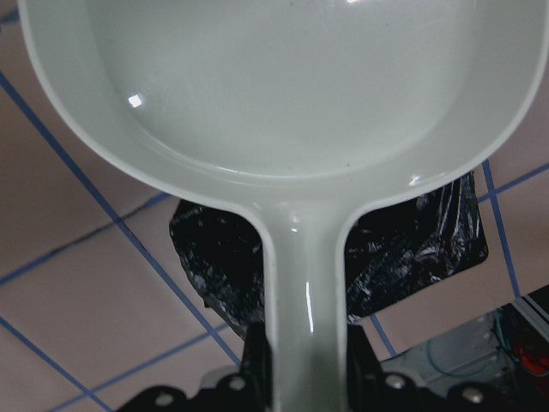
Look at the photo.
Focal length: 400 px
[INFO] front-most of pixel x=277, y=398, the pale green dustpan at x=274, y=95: pixel x=277, y=398
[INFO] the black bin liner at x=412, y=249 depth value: 482 mm
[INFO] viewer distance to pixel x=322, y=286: 154 mm
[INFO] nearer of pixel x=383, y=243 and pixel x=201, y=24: pixel x=201, y=24
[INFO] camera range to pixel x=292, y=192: 182 mm
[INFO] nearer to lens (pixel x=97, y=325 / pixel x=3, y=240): pixel x=3, y=240
